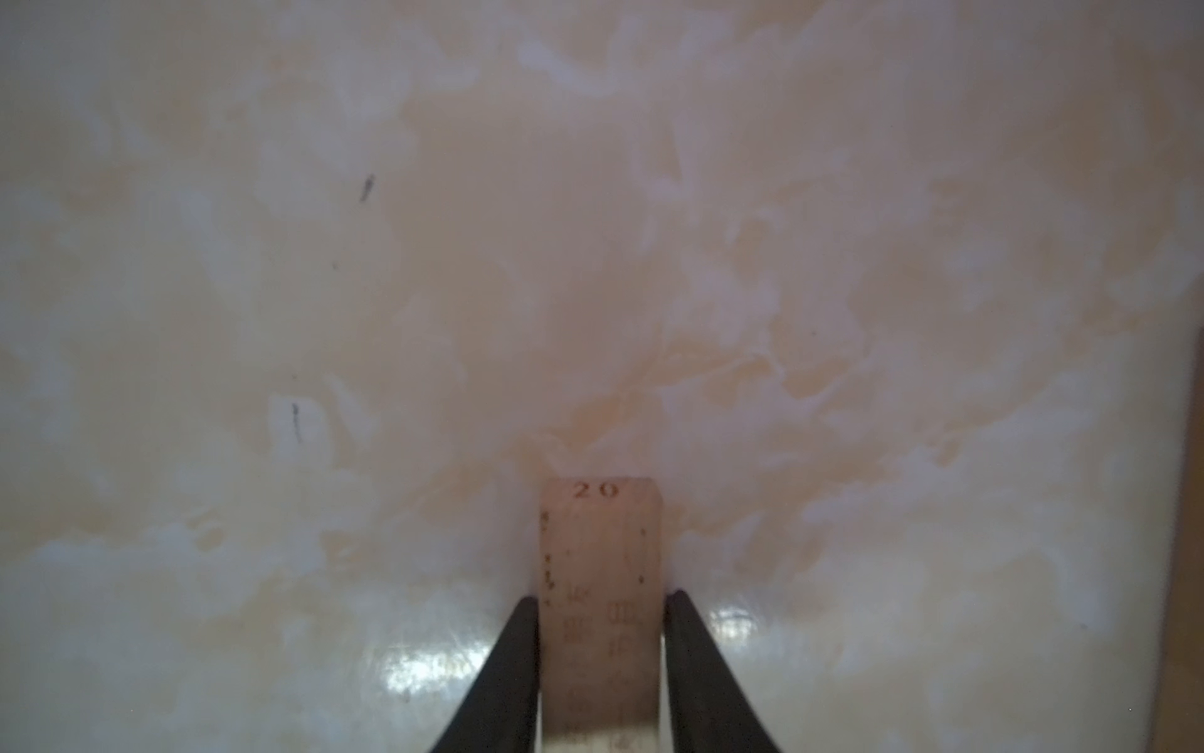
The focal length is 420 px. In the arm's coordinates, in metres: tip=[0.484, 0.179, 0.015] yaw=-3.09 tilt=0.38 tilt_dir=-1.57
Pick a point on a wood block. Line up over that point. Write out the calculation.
Wood block: pixel (603, 534)
Where the gripper would land: (599, 618)
Gap right in the picture ≈ 0.000 m
Gap up in the picture ≈ 0.024 m
Picture right, in the arm's axes = (cos(yaw), sin(yaw)) = (cos(-3.09), sin(-3.09)) = (-0.999, -0.052)
Picture up, in the arm's axes = (-sin(yaw), cos(yaw)) = (0.052, -0.999)
Move = gap right × picture right + gap up × picture up = 0.000 × (-0.999, -0.052) + 0.024 × (0.052, -0.999) = (0.001, -0.024) m
Goal = tip + move = (0.484, 0.179) + (0.001, -0.024) = (0.485, 0.155) m
Length of the move = √(0.001² + (-0.024)²) = 0.024 m
Lined up already (within 0.02 m)? 0.024 ≥ 0.02, so no
